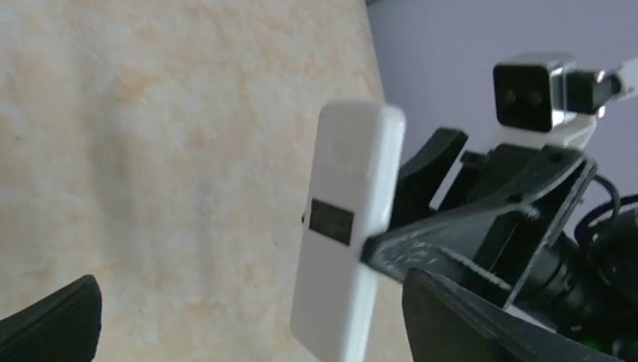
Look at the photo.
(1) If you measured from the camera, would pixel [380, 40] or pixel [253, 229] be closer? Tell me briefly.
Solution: That would be pixel [253, 229].
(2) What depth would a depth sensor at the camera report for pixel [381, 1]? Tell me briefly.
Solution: Its depth is about 38.4 inches.
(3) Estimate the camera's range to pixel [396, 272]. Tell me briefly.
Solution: It's roughly 9.7 inches from the lens.
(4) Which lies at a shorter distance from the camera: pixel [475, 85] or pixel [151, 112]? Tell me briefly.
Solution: I'd say pixel [151, 112].
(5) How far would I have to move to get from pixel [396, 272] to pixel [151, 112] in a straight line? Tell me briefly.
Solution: About 11.4 inches, straight-line.
